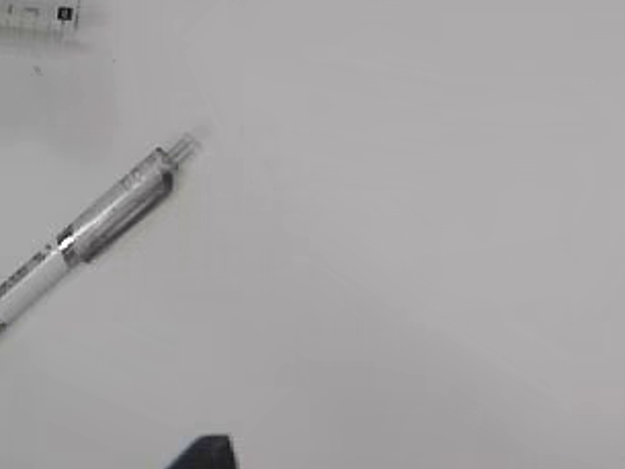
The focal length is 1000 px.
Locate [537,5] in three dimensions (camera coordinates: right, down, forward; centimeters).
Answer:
(9.0, -9.2, 39.8)

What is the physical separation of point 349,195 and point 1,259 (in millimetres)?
131

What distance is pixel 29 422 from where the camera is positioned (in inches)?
15.08

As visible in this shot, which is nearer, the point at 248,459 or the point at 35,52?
the point at 248,459

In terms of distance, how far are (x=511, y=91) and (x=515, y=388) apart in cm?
11.7

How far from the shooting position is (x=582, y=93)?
1.283ft

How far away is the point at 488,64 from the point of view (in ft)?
1.298

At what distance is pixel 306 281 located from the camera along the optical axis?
38.5 centimetres

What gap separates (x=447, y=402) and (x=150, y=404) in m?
0.110

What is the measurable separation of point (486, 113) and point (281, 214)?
8.9 cm

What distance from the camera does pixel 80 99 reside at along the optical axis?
40.3 cm

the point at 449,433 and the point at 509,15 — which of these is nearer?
the point at 449,433

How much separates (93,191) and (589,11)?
0.207m

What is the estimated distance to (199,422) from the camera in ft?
1.243

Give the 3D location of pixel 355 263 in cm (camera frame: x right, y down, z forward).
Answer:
(1.6, 1.1, 38.5)

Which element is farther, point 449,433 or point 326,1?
point 326,1

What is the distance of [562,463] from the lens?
0.367 m

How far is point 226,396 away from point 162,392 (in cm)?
2.3

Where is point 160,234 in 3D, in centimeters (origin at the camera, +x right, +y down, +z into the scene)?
(-5.7, 0.0, 39.2)

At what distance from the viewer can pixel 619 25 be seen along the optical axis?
0.395 m

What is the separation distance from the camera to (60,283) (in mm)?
391
